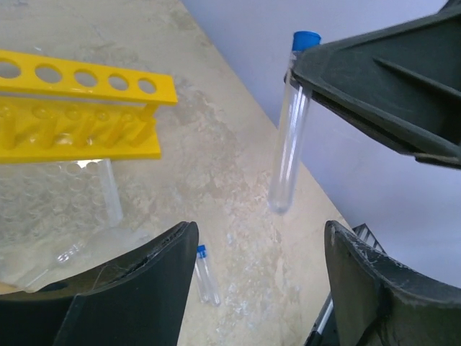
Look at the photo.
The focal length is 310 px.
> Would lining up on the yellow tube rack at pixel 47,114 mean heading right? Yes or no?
no
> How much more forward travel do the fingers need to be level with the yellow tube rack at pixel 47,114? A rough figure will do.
21 cm
